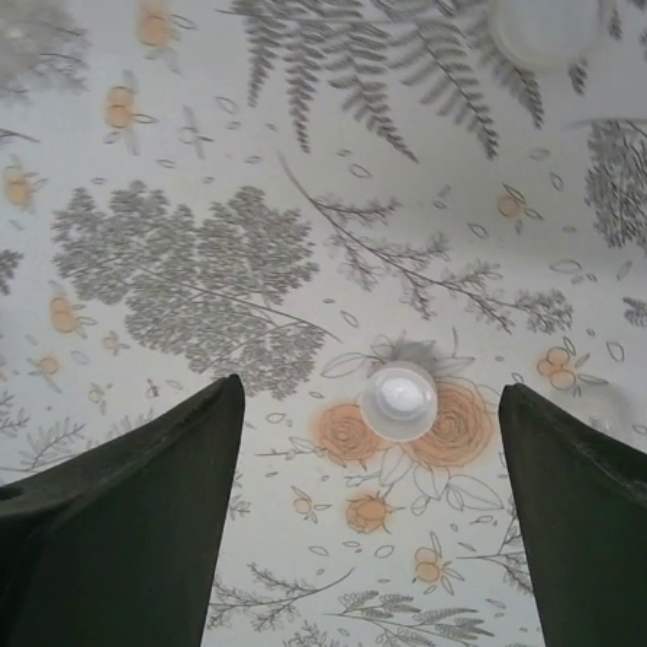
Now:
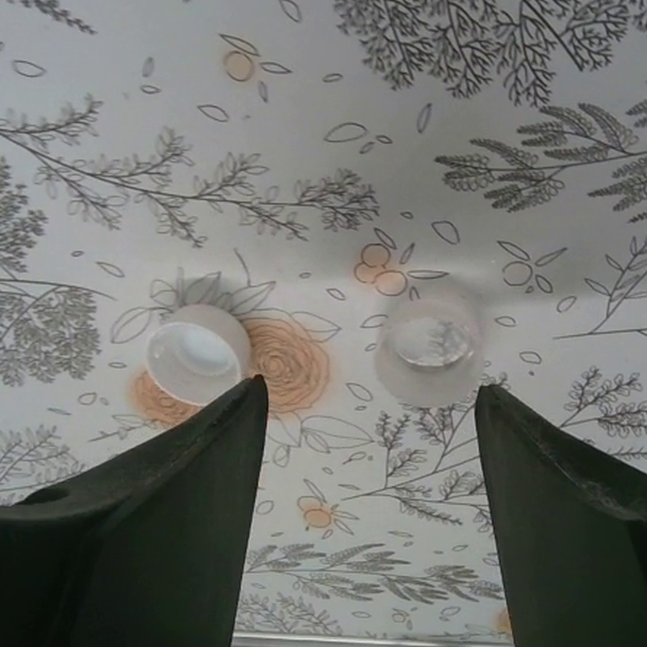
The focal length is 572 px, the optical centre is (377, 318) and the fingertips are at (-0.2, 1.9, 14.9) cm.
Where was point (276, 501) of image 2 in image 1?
[397, 547]
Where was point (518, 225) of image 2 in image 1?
out of view
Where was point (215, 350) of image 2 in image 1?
[409, 400]
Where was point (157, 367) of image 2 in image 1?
[364, 401]
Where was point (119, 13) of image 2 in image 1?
[440, 155]
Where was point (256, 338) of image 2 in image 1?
[441, 399]
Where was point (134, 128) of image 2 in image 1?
[416, 226]
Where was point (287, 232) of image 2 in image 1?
[498, 324]
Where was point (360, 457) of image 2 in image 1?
[487, 521]
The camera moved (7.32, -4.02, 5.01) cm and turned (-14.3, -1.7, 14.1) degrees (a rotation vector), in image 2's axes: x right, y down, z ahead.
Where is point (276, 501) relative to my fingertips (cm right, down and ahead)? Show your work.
Same point in image 1: (397, 547)
Lens distortion: small
With the camera's turn undone = (397, 547) rotated by (14.3, 1.7, -14.1) degrees = (447, 382)
Disparity in x = 447 − 276 = 171 px
Pixels from centre = 447 − 377 = 70 px
Depth = (focal length × move right − pixels from centre × move ahead) / disparity = (572 × 7.32 − 70 × 5.01) / 171 = (4187.04 − 350.7) / 171 = 3836.34 / 171 = 22.4 cm
Right of the camera = (x − centre x) × depth / focal length = (276 − 377) × 22.4 / 572 = -4.0 cm
Down from the camera = (y − centre y) × depth / focal length = (501 − 318) × 22.4 / 572 = 7.2 cm
Offset = (right, down, depth) − fingertips = (-4.0, 7.2, 22.4) − (-0.2, 1.9, 14.9) = (-3.8, 5.3, 7.5) cm
Would the fingertips close on that exact spot? no
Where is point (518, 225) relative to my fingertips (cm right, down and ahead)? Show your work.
Same point in image 1: out of view, so can't triangulate
Estimated depth ≈ 15.8 cm
Right of the camera = (x − centre x) × depth / focal length = (518 − 377) × 15.8 / 572 = 3.9 cm
Down from the camera = (y − centre y) × depth / focal length = (225 − 318) × 15.8 / 572 = -2.6 cm
Offset = (right, down, depth) − fingertips = (3.9, -2.6, 15.8) − (-0.2, 1.9, 14.9) = (4.1, -4.5, 0.9) cm
Would the fingertips close on that exact spot? no
